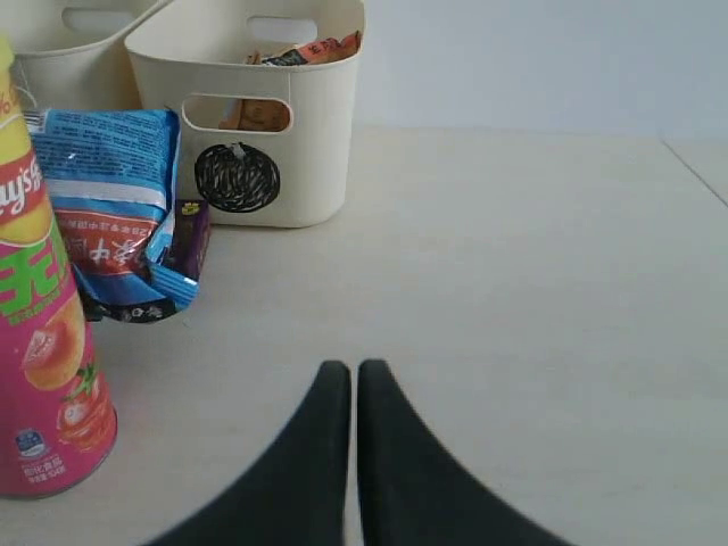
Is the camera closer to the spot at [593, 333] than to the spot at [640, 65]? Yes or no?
Yes
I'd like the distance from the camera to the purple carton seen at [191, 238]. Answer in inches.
Estimated at 16.2 in.
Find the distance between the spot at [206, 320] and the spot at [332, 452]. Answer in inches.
About 12.6 in.
